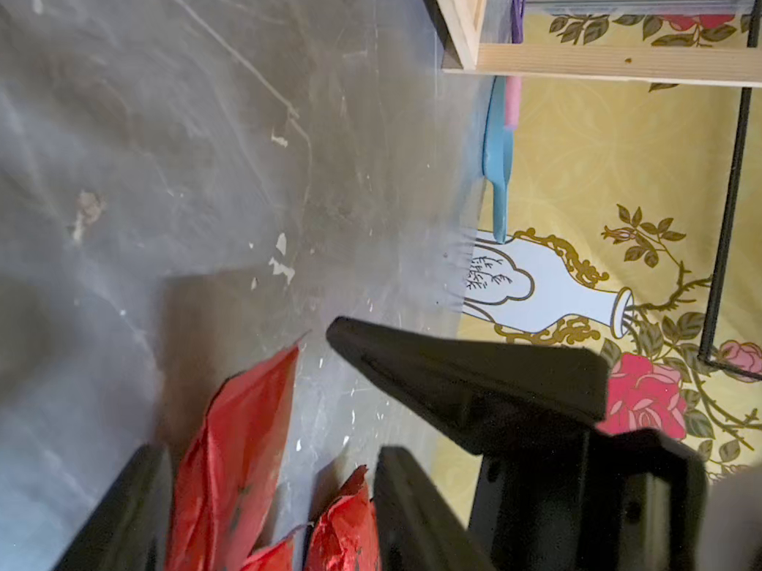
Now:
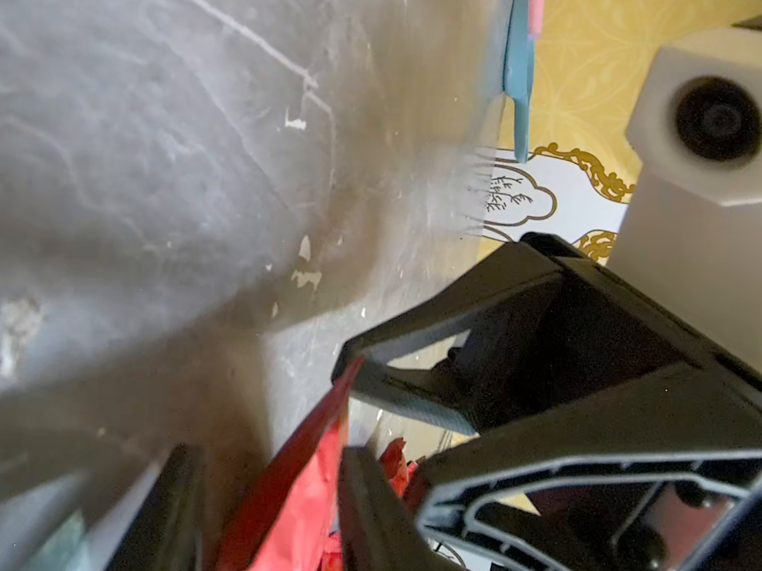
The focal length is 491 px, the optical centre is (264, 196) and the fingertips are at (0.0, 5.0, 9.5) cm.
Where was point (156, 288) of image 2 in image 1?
[170, 223]
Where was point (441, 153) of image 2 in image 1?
[413, 212]
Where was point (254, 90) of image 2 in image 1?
[249, 106]
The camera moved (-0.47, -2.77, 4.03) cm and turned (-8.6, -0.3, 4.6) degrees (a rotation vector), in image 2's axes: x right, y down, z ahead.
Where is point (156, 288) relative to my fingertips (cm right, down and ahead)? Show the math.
In image 1: (170, 223)
Lens distortion: small
Without the rotation = (170, 223) rotated by (8.6, 0.3, -4.6) degrees = (172, 157)
Disparity in y = 157 - 288 = -131 px
Pixels from centre = 157 - 196 = -39 px
Depth = (focal length × move down - pixels from centre × move ahead) / disparity = (491 × (-2.77) - (-39) × 4.03) / (-131) = (-1360.07 - (-157.17)) / (-131) = -1202.9 / (-131) = 9.2 cm
Right of the camera = (x - centre x) × depth / focal length = (156 - 264) × 9.2 / 491 = -2.0 cm
Down from the camera = (y - centre y) × depth / focal length = (288 - 196) × 9.2 / 491 = 1.7 cm
From the fingertips = (right, down, depth) - fingertips = (-2.0, 1.7, 9.2) - (0.0, 5.0, 9.5) = (-2.0, -3.3, -0.3) cm
If I closed now, would that point be between the fingertips? no
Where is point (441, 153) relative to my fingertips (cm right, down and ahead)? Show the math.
In image 1: (413, 212)
Lens distortion: small, but non-square pixels can throw off triangulation
Depth ≈ 32.5 cm
Right of the camera = (x - centre x) × depth / focal length = (441 - 264) × 32.5 / 491 = 11.7 cm
Down from the camera = (y - centre y) × depth / focal length = (153 - 196) × 32.5 / 491 = -2.8 cm
From the fingertips = (right, down, depth) - fingertips = (11.7, -2.8, 32.5) - (0.0, 5.0, 9.5) = (11.7, -7.8, 23.0) cm
If I closed now, would that point be between the fingertips? no
